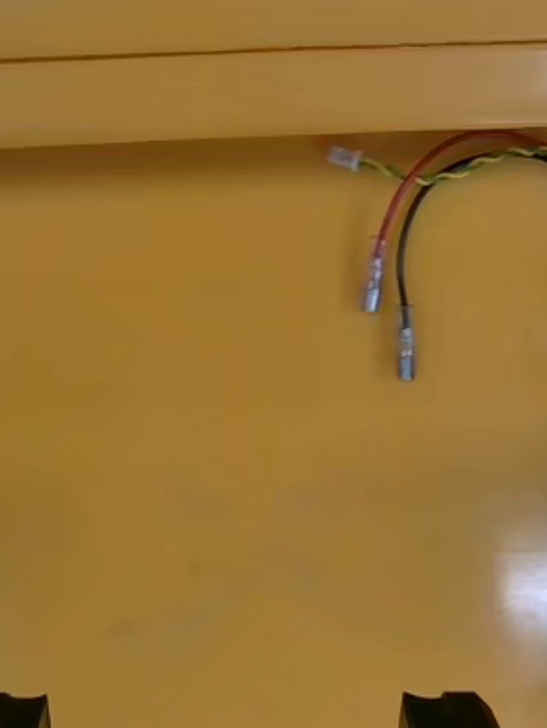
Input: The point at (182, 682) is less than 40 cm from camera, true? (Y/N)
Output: Y
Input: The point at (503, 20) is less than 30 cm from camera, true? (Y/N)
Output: Y
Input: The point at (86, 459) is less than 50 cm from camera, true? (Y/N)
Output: Y
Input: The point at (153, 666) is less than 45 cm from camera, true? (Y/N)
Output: Y
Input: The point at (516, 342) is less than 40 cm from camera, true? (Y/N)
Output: Y
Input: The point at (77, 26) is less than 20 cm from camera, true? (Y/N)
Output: Y
